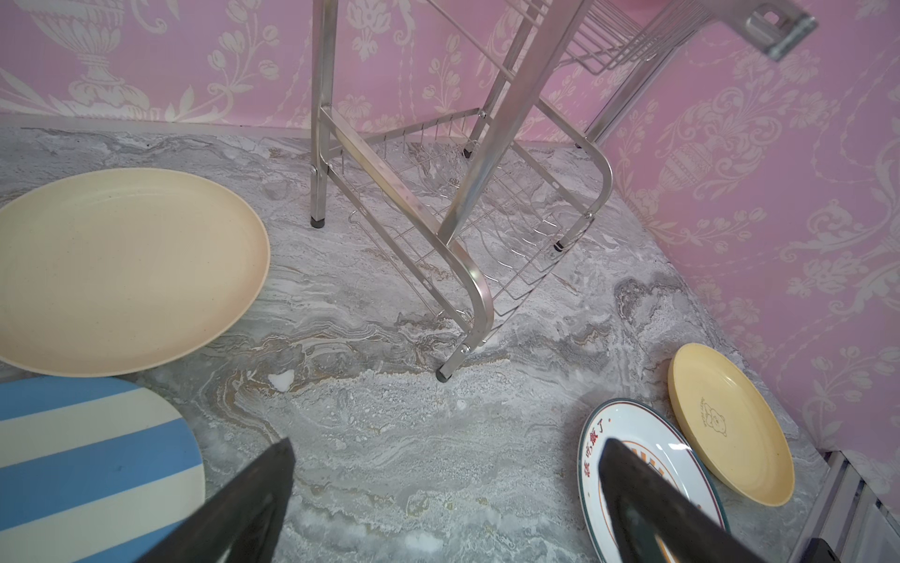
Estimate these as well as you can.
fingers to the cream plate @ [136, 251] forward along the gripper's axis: 21cm.
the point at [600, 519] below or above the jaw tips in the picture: Below.
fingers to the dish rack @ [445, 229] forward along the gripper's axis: 16cm.
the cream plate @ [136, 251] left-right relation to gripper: Left.
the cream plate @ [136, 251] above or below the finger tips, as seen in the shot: Above.
